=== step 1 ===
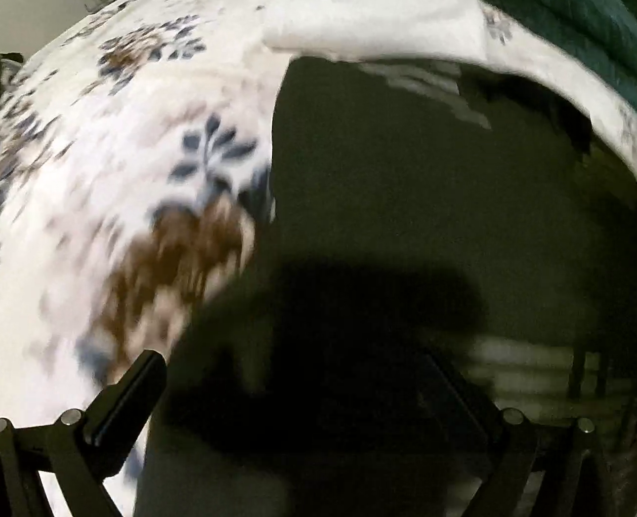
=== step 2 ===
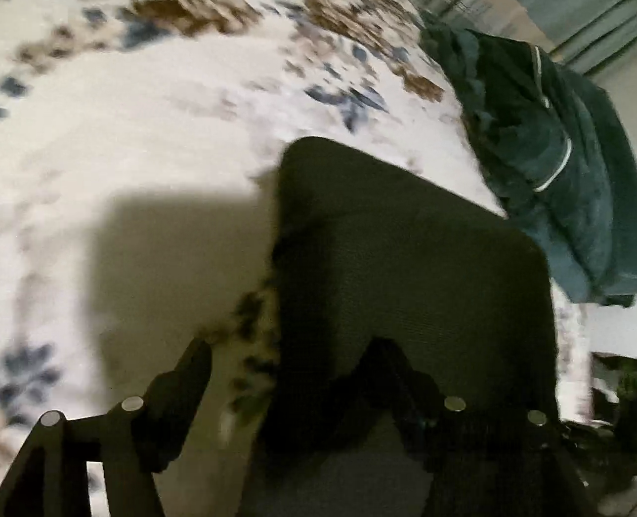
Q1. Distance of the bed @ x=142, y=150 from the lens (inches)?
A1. 5.8

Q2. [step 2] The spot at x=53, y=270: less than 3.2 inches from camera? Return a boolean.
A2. False

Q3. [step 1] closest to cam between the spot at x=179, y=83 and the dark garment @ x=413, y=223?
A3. dark garment @ x=413, y=223

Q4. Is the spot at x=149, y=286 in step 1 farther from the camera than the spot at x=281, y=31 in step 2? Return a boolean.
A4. False

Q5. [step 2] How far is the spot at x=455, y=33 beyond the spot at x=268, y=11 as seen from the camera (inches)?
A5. 9.1

